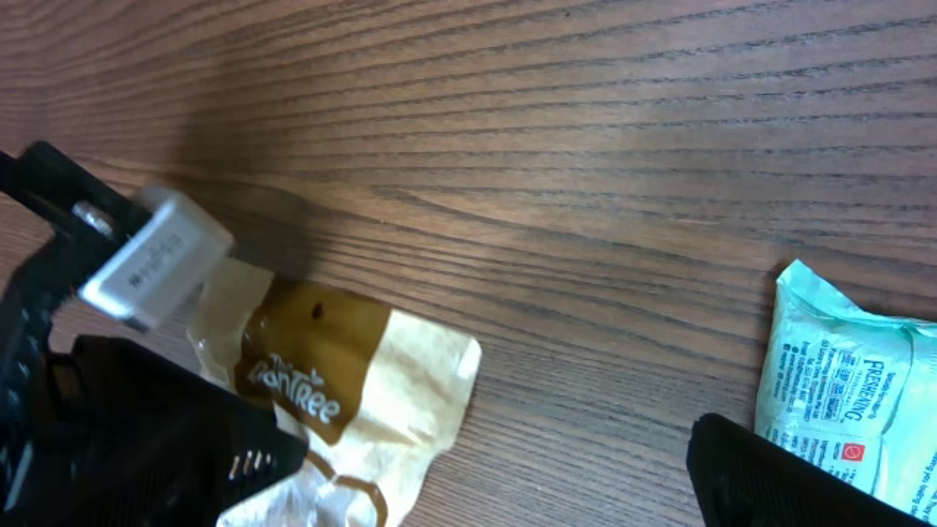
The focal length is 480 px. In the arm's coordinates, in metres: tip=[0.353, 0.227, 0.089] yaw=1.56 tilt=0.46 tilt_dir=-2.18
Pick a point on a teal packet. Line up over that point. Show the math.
Teal packet: pixel (846, 388)
Where the gripper would land: (559, 312)
Error right in the image ~ 0.084 m
Error up in the image ~ -0.005 m
Image right, in the arm's axes = (cos(yaw), sin(yaw)) = (cos(1.56), sin(1.56)) = (0.011, 1.000)
Image up, in the arm's axes = (-sin(yaw), cos(yaw)) = (-1.000, 0.011)
Move = error right * image right + error up * image up = 0.084 * (0.011, 1.000) + (-0.005) * (-1.000, 0.011) = (0.006, 0.084) m
Target = tip + move = (0.353, 0.227) + (0.006, 0.084) = (0.359, 0.311) m
Distance to move = sqrt(0.006**2 + 0.084**2) = 0.084 m
Lined up before moving (within 0.02 m)? 0.084 >= 0.02, so no
